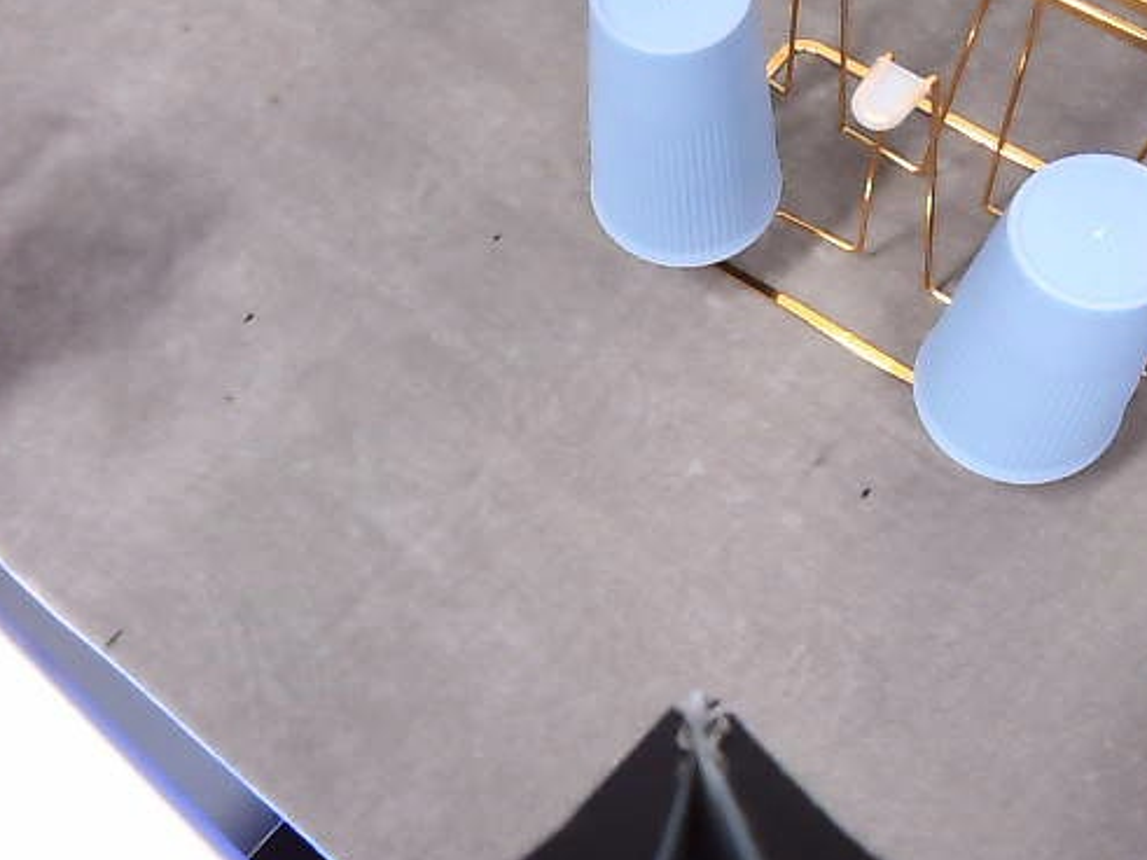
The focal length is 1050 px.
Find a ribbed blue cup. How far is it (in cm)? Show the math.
Pixel: (685, 176)
Edge pixels: (589, 119), (772, 119)
Apparent size = 772 - 589 = 183 px
Actual size: about 6.8 cm
Depth = focal length * actual size / apparent size = 1050 * 6.8 / 183 = 39.0 cm
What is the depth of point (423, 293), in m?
0.50
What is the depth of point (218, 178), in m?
0.52
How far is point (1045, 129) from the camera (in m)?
0.51
